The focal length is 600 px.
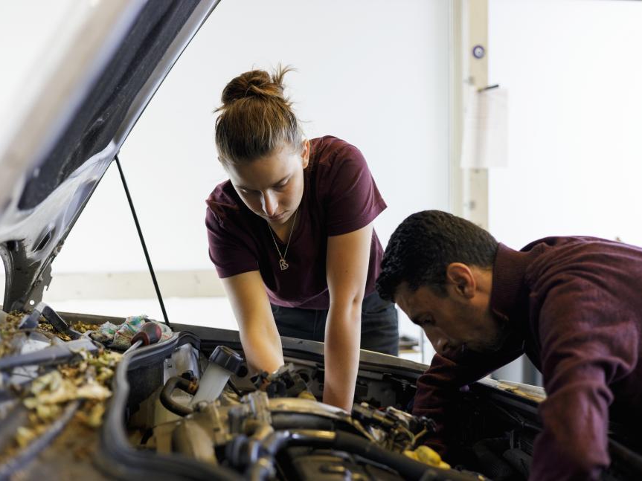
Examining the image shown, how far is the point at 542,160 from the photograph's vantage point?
376cm

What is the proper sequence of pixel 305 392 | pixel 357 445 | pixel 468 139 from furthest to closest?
pixel 468 139
pixel 305 392
pixel 357 445

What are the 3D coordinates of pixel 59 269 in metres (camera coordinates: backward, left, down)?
(-3.66, 1.60, 0.18)

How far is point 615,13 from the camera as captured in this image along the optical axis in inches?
149

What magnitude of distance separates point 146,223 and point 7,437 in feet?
9.82

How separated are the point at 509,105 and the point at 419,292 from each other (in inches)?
113

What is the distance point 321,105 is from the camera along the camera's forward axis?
364 cm

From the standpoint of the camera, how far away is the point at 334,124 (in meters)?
3.66

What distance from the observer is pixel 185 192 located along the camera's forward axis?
3645 mm

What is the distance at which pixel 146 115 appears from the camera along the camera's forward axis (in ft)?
11.7

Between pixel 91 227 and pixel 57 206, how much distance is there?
257 centimetres

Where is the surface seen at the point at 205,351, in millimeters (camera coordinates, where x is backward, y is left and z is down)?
(-1634, 316, 304)

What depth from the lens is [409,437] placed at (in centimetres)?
104

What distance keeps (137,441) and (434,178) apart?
297 centimetres

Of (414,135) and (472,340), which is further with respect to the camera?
(414,135)

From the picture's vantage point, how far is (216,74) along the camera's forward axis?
3.56 meters

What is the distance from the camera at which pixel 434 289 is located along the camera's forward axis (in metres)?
1.18

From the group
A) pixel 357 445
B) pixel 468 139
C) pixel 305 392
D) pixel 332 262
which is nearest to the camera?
pixel 357 445

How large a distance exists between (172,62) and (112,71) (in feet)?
1.41

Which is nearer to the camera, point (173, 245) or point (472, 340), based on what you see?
point (472, 340)

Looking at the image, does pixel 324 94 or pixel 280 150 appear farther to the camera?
pixel 324 94

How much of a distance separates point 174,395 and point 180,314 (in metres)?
2.48

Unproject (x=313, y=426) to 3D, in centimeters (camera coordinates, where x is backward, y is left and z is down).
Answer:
(-100, 1, 31)
